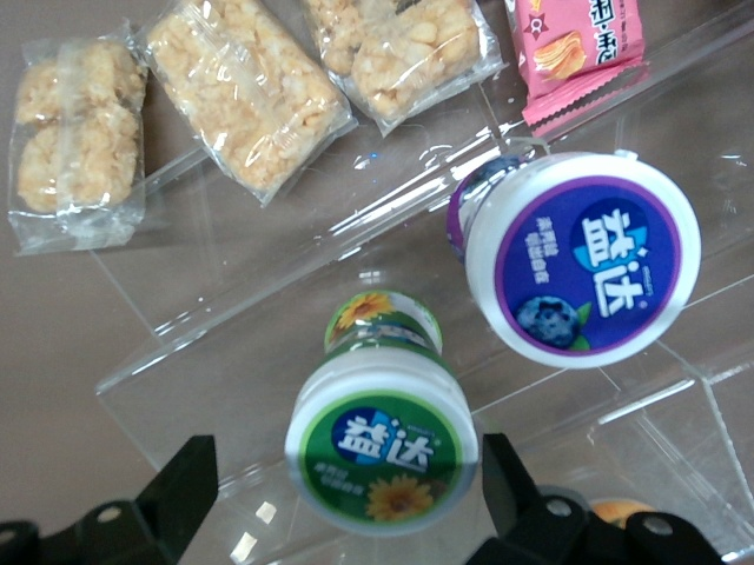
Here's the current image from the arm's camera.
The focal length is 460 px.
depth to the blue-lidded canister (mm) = 109
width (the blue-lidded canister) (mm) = 56
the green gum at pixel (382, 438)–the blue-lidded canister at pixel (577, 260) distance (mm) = 69
